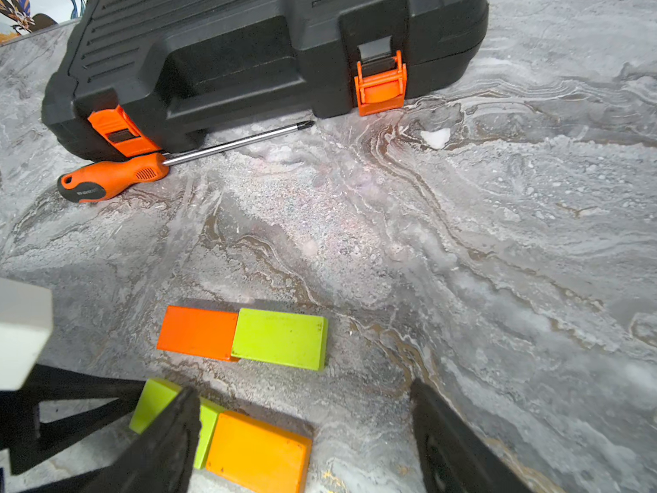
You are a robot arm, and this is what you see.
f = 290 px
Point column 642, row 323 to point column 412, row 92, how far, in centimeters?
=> 19.3
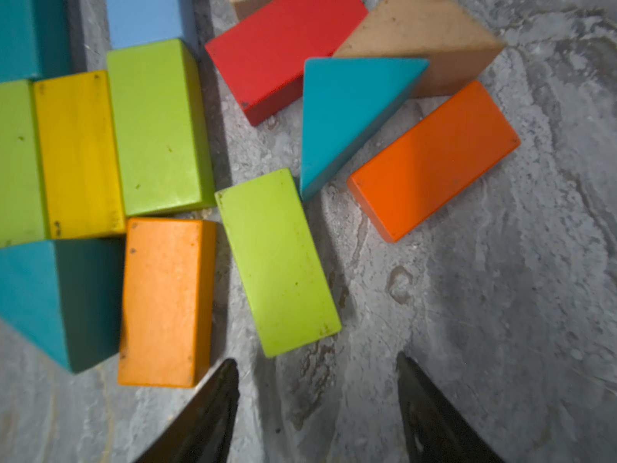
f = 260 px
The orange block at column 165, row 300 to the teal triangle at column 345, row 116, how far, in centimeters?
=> 8.9
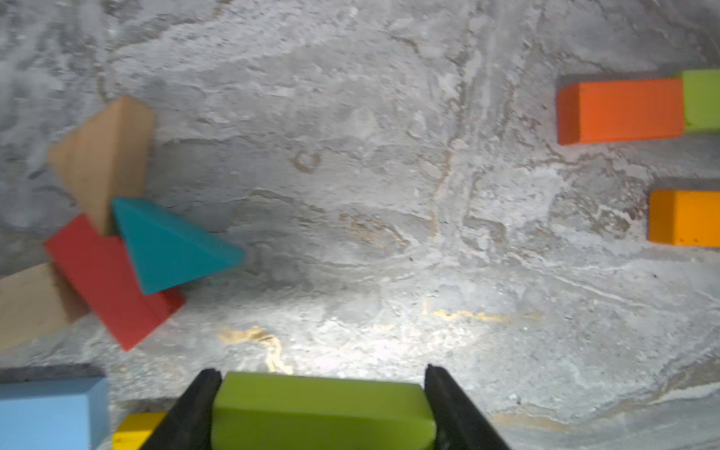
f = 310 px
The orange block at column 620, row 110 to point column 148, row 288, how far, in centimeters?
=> 24.3
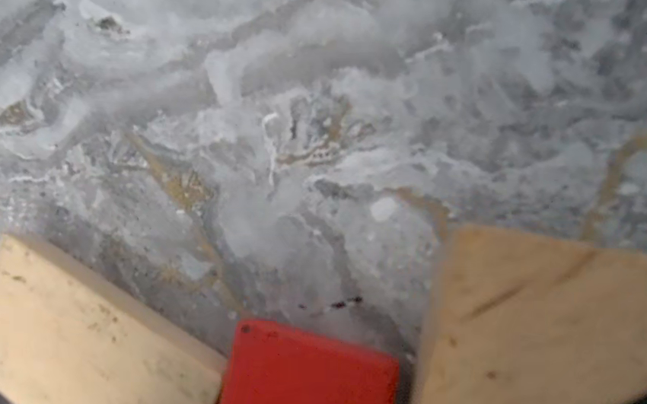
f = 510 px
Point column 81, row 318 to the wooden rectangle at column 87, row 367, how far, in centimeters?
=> 0.8
